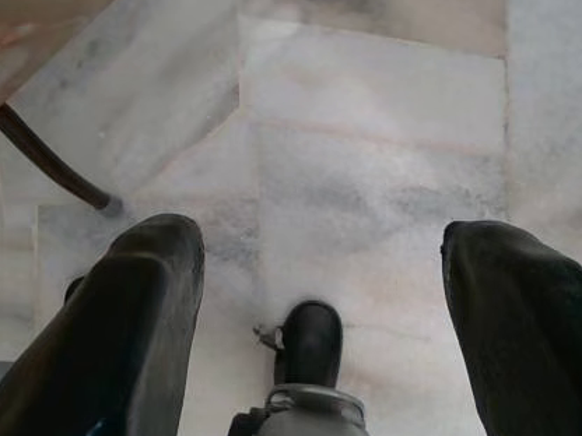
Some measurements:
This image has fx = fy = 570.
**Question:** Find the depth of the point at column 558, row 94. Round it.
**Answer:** I'd say 0.66 meters.

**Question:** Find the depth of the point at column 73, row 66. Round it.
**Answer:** I'd say 0.68 meters.

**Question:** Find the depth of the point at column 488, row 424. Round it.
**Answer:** I'd say 0.08 meters.

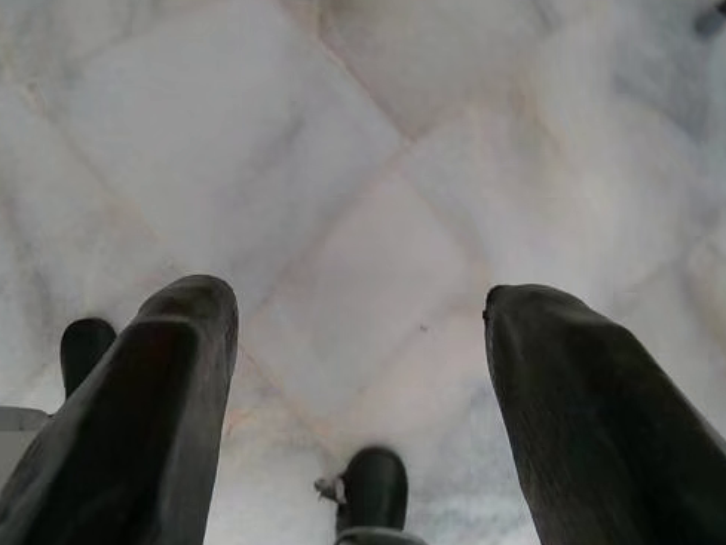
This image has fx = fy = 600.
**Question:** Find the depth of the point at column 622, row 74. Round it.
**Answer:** I'd say 0.68 meters.

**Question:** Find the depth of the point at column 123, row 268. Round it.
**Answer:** I'd say 0.65 meters.

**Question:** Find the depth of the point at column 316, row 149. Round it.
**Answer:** I'd say 0.67 meters.

